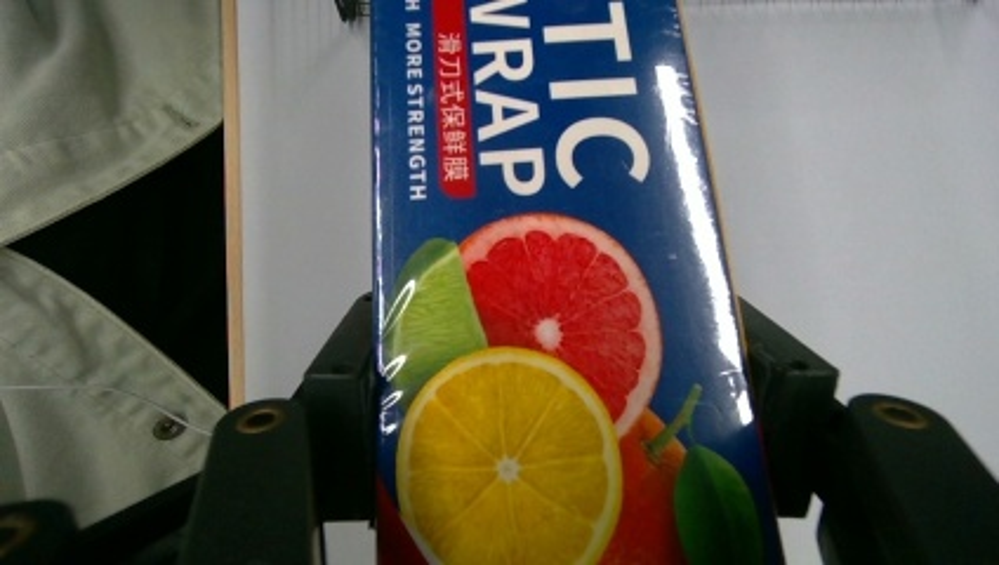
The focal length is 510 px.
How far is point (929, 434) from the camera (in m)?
0.06
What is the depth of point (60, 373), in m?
0.27
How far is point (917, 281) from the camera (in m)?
0.28
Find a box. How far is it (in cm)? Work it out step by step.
Location: (571, 453)
Opposite edges: (375, 284), (726, 279)
Size in pixels = sqrt((726 - 375)**2 + (284 - 279)**2) = 351 px
Real size ~ 5.2 cm
Distance = focal length * real size / size in pixels = 510 * 5.2 / 351 = 7.6 cm
